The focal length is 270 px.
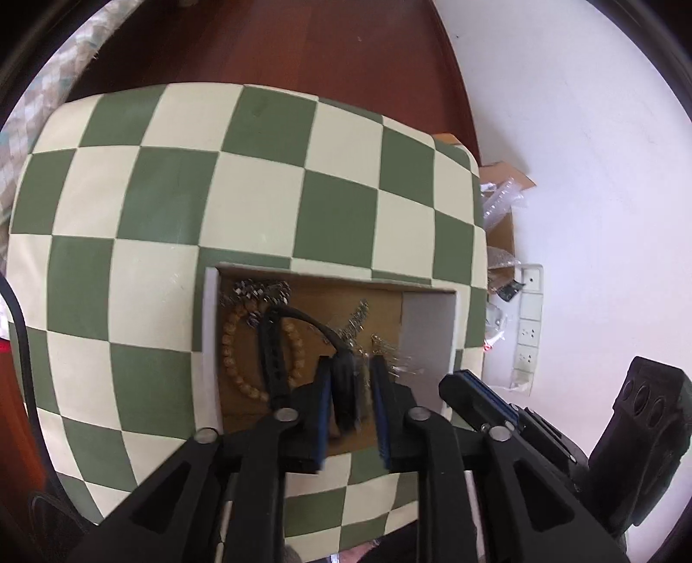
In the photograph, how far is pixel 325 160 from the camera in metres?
0.210

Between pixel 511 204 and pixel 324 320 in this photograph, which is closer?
pixel 324 320

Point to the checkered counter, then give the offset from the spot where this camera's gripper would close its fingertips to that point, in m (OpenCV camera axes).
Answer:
(260, 182), offset (-0.068, -0.121, 0.056)

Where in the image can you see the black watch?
(277, 347)

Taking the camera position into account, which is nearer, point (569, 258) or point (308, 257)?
point (308, 257)

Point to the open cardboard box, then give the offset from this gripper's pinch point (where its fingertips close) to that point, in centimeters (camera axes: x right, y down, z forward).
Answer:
[426, 329], offset (6.7, -0.4, 8.8)

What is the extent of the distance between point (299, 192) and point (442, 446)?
0.198m

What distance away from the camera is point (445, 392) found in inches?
5.33

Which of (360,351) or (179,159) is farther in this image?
(360,351)

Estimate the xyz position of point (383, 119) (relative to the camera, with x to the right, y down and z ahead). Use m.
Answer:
(0.038, -0.185, 0.236)

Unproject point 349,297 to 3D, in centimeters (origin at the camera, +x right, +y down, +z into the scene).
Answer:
(0.2, 0.3, 22.5)

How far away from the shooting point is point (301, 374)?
0.208 meters

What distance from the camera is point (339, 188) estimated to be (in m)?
0.217

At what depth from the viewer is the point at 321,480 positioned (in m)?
0.220

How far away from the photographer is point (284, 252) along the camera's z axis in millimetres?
199

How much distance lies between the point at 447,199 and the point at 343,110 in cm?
15.2

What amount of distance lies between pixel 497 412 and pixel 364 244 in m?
0.170

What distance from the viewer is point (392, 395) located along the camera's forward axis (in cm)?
9.0

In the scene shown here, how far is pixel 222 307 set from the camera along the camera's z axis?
0.577 ft

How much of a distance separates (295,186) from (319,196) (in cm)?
2.2
